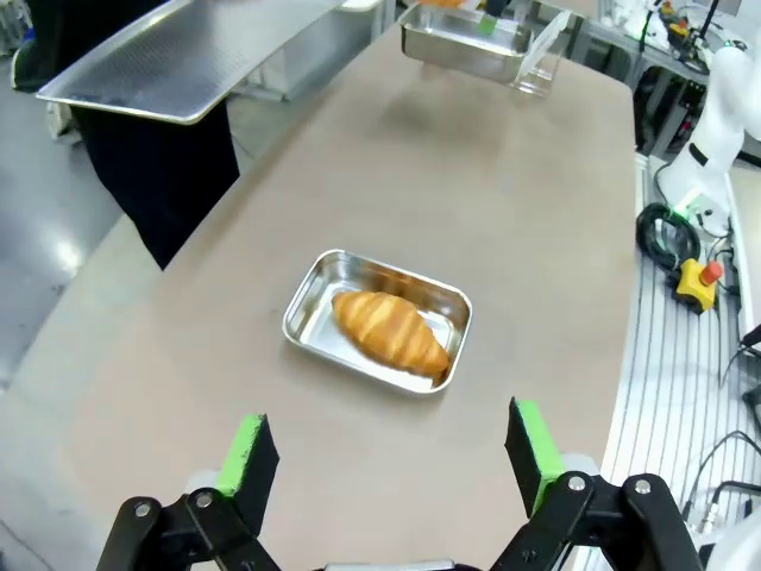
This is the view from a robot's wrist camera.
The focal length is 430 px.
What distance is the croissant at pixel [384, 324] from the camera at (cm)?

45.9

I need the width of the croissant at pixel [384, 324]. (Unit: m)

0.073

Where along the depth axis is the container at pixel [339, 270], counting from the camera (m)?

0.513

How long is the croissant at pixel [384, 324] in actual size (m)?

0.136

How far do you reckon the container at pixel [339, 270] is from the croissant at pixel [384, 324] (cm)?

9.7

